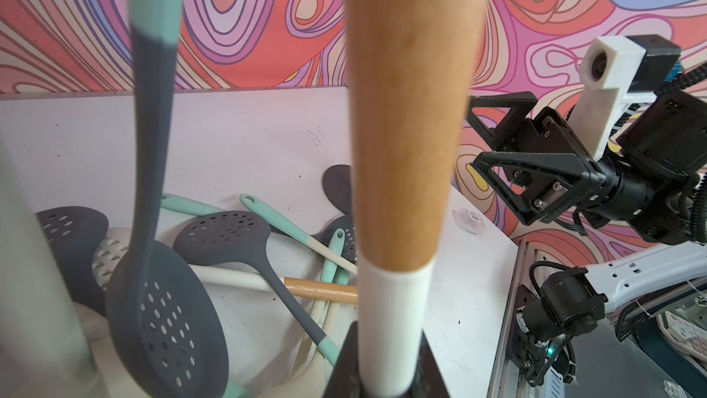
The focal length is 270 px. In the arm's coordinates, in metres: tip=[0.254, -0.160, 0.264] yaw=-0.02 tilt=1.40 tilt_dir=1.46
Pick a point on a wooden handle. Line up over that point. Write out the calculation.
Wooden handle: at (321, 291)
Going straight down, the gripper lands: below the picture
Gap right in the picture ≈ 0.030 m
Gap up in the picture ≈ 0.141 m
Picture right, in the arm's axes = (cos(yaw), sin(yaw)) = (cos(-0.02), sin(-0.02)) = (1.000, -0.020)
Picture up, in the arm's axes = (-sin(yaw), cos(yaw)) = (0.020, 1.000)
Move = gap right × picture right + gap up × picture up = 0.030 × (1.000, -0.020) + 0.141 × (0.020, 1.000) = (0.033, 0.140) m
New position = tip + move = (0.254, -0.160) + (0.033, 0.140) = (0.287, -0.020) m
Distance to move = √(0.033² + 0.140²) = 0.144 m
Lined up before the move (within 0.02 m)? 0.144 ≥ 0.02, so no
